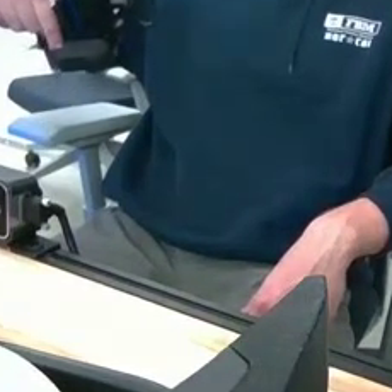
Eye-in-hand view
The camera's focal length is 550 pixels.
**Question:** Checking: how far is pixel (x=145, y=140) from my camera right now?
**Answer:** Roughly 876mm.

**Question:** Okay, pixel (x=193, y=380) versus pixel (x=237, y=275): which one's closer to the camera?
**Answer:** I'd say pixel (x=193, y=380).

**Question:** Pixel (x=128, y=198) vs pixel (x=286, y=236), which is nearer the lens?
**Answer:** That would be pixel (x=286, y=236).

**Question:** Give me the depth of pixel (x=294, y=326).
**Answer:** That's 80mm.

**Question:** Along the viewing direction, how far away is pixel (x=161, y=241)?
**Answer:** Approximately 819mm.

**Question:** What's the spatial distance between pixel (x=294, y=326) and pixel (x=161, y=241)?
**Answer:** Somewhere around 743mm.

